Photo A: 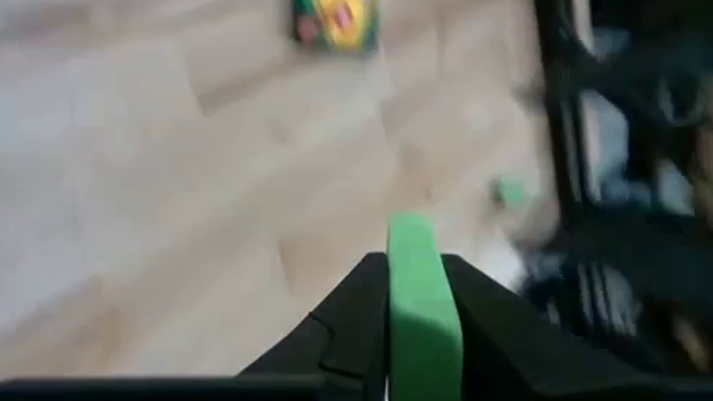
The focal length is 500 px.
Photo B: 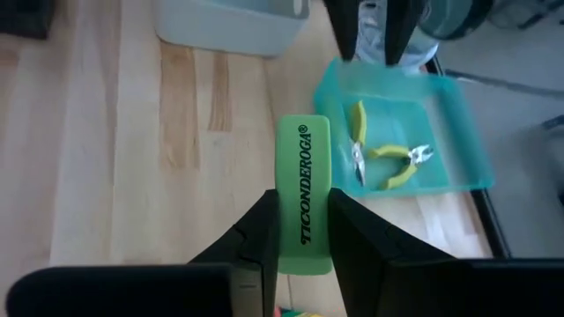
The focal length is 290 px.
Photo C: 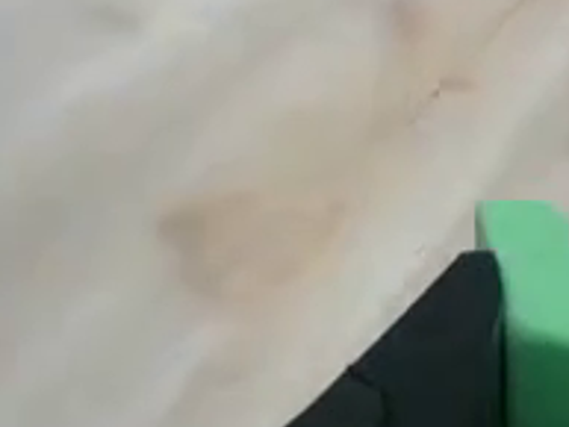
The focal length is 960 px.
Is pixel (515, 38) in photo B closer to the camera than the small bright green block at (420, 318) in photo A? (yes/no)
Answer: No
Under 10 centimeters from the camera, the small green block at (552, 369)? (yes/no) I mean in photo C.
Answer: Yes
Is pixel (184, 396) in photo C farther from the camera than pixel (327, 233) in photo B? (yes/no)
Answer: Yes
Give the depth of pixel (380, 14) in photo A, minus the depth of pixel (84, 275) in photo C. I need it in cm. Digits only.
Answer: 6.3
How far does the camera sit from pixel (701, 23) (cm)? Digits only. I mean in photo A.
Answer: 15.8
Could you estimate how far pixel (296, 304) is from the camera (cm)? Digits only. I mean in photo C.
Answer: 33.6
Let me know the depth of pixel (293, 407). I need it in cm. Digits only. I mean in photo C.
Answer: 33.2
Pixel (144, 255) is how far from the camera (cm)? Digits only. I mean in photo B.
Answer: 27.7
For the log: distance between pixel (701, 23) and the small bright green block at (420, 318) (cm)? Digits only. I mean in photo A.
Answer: 15.1
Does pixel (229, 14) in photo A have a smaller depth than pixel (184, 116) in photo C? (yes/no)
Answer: Yes
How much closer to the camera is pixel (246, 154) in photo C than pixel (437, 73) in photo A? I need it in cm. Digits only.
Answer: 8.2
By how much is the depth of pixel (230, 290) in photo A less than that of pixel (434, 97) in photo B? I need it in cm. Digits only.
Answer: 22.6
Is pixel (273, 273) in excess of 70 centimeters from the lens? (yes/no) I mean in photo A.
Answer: No
